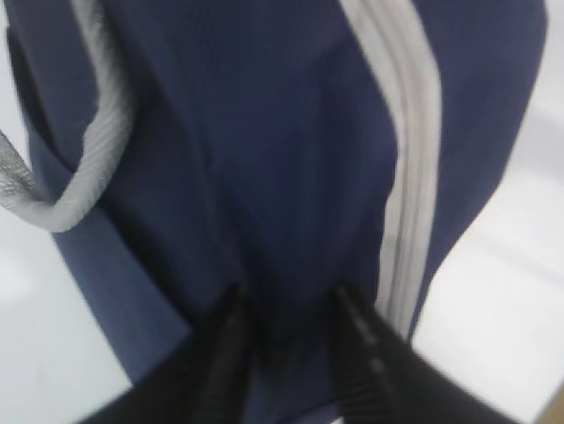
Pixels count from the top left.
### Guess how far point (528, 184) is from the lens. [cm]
36cm.

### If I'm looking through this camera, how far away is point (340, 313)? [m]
0.10m.

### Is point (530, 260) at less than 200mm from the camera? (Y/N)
N.

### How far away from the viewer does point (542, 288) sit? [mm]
318mm.

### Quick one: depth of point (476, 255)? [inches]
13in.

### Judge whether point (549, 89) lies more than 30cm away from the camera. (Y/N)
Y.

